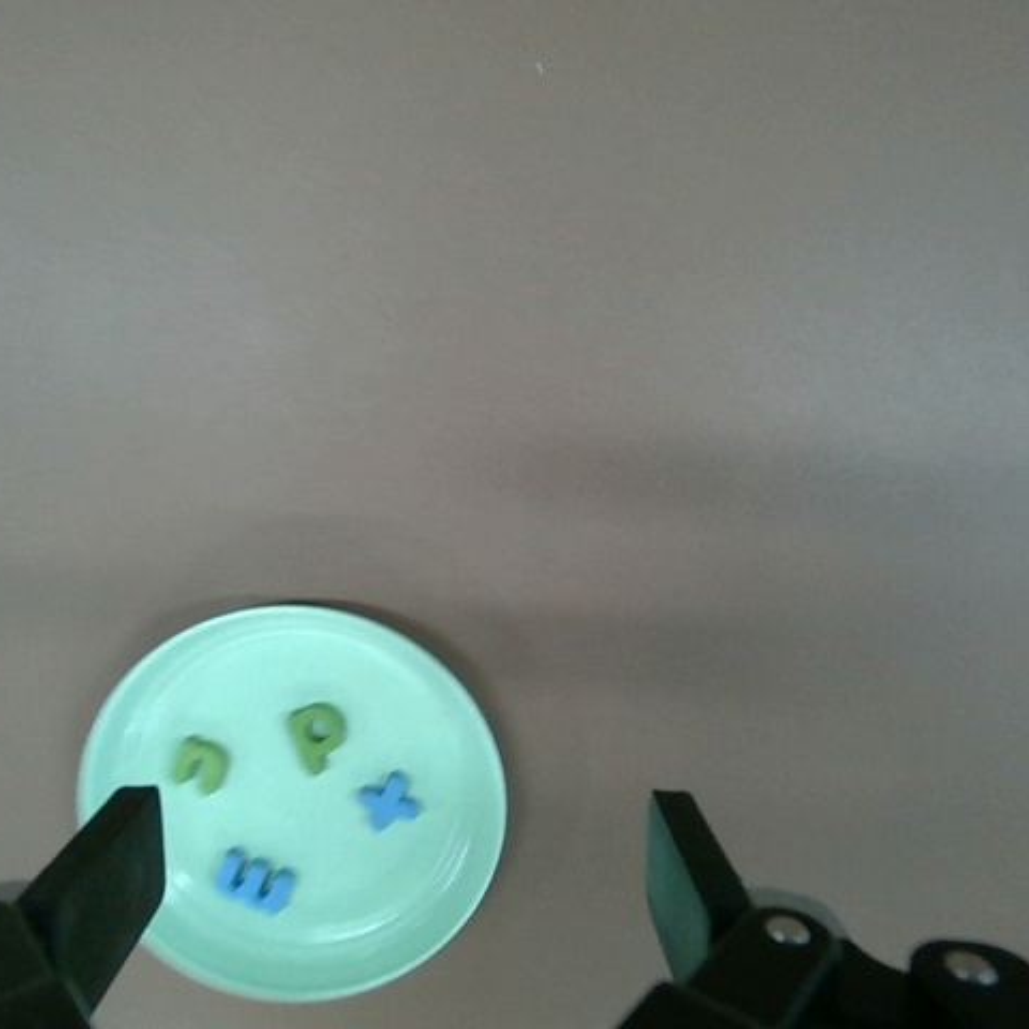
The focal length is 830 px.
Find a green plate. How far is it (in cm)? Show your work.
Pixel: (324, 766)
Opposite edges: (205, 623), (391, 978)
Apparent size = sqrt((391 - 205)^2 + (978 - 623)^2) = 401 px
True size: about 19.8 cm
Distance = focal length * true size / apparent size = 830 * 19.8 / 401 = 41.0 cm
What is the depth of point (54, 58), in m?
0.36
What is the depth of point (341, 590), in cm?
40.0
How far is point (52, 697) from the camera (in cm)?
40.6
